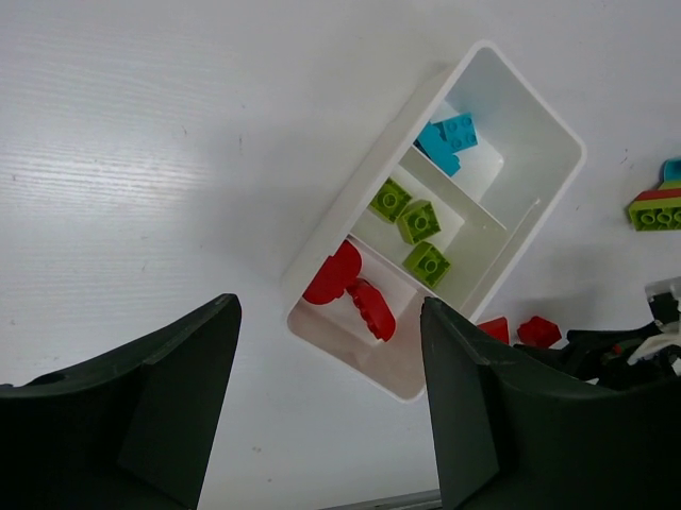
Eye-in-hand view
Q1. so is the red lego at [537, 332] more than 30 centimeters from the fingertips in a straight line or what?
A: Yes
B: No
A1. A

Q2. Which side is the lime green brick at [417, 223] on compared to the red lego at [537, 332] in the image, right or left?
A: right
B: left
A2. B

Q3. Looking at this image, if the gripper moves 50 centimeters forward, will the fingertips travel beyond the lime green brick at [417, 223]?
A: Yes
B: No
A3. A

